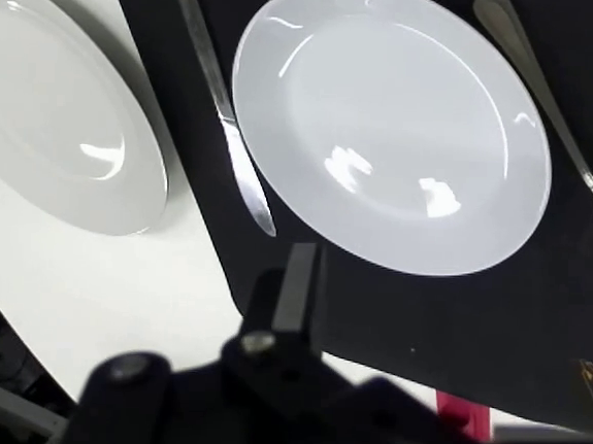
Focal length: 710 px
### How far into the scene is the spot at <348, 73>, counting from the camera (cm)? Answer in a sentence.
Along the camera's viewing axis, the spot at <348, 73> is 38.4 cm out.

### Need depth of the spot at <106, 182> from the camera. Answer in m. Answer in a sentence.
Seen from the camera, the spot at <106, 182> lies at a depth of 0.585 m.

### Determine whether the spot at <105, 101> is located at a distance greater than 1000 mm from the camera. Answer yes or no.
No

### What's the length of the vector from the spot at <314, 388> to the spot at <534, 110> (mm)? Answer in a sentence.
The vector from the spot at <314, 388> to the spot at <534, 110> has a length of 257 mm.

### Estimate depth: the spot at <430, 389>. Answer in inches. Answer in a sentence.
The estimated depth of the spot at <430, 389> from the camera is 21.7 in.

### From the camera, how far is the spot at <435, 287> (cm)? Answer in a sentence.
The spot at <435, 287> sits 46.7 cm from the camera.

